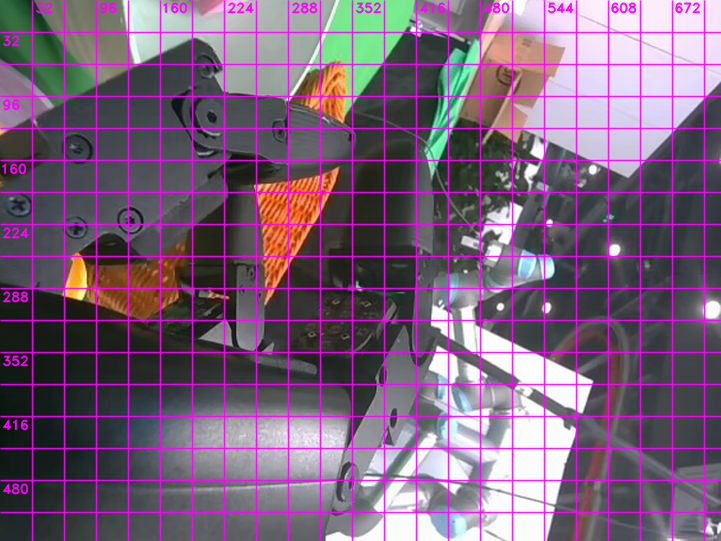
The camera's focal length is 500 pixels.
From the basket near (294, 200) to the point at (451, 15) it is 1.8 meters.
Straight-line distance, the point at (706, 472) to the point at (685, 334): 1.0 meters.
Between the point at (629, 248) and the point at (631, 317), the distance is 0.8 meters.
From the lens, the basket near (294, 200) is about 0.5 meters away.
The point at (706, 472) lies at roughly 2.7 meters from the camera.
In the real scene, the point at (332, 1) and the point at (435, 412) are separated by 1.3 meters, point to point.
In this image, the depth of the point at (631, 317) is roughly 4.1 meters.
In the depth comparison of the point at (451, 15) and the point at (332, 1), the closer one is the point at (332, 1).
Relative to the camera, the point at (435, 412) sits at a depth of 1.4 meters.
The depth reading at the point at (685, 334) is 3.3 meters.
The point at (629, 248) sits 4.6 meters from the camera.
